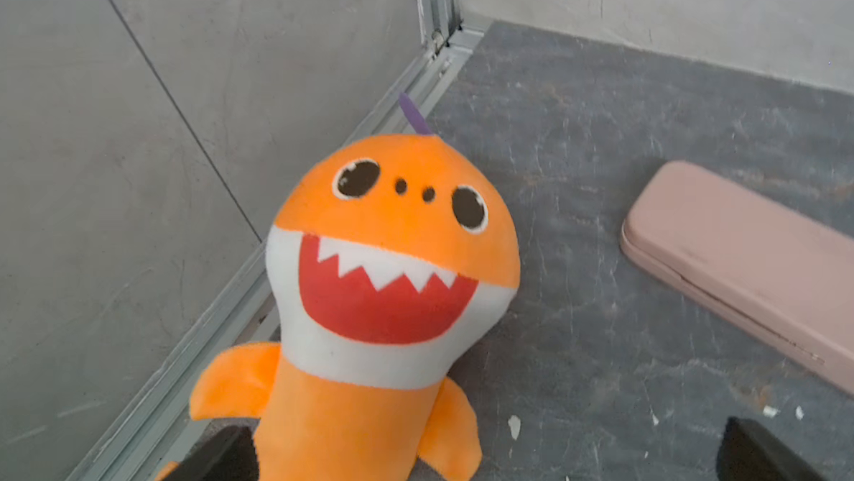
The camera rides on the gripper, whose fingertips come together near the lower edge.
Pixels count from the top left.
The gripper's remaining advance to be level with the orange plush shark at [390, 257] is 10 centimetres.
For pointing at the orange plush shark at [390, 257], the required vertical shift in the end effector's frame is down.
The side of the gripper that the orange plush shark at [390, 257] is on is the left.
